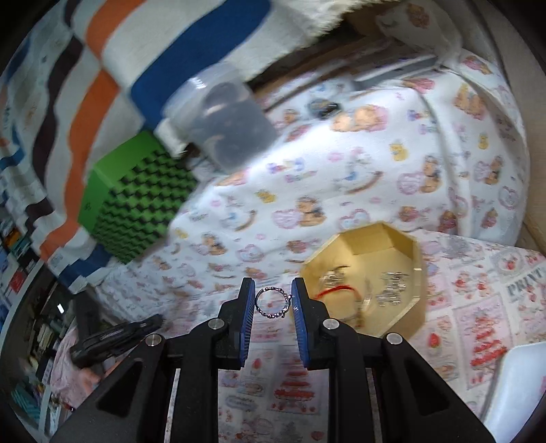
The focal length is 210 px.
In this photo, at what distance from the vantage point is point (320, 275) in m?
0.220

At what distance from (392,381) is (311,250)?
0.197 meters

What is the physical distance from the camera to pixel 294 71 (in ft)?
0.755

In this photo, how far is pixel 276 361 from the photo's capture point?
0.183 meters

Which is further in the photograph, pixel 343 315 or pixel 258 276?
pixel 258 276

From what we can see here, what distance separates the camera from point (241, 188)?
0.655ft

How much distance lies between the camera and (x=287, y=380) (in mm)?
160

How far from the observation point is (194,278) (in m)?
0.333

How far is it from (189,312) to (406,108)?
417mm

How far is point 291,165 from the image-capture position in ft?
0.562

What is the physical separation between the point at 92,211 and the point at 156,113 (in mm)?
173

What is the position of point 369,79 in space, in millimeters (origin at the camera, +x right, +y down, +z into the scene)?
(89, -139, 142)

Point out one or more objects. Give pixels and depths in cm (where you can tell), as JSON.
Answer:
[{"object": "octagonal wooden box", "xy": [372, 269], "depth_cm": 19.0}, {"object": "clear plastic jar", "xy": [225, 119]}, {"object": "green foam holder", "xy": [137, 198], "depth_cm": 22.0}, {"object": "thin silver ring", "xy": [272, 303]}, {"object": "striped blanket", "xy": [113, 68]}]

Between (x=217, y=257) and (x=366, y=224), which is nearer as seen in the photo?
(x=366, y=224)

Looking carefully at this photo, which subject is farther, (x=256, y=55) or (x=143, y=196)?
(x=143, y=196)

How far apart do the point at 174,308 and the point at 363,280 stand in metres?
0.377

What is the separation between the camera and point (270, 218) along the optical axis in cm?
22.3

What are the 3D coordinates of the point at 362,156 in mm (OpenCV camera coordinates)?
(73, -59, 152)
